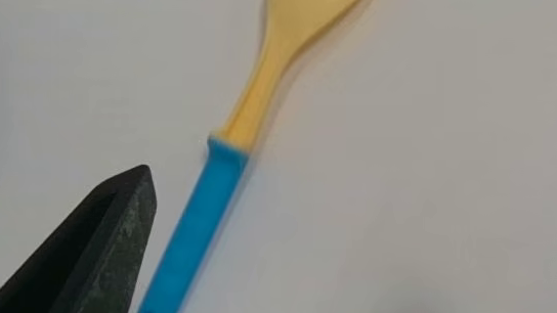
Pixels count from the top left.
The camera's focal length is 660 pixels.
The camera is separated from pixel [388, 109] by 0.246 m.
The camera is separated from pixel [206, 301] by 0.252 m.
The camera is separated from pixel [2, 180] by 0.295 m.
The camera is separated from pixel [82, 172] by 0.283 m.
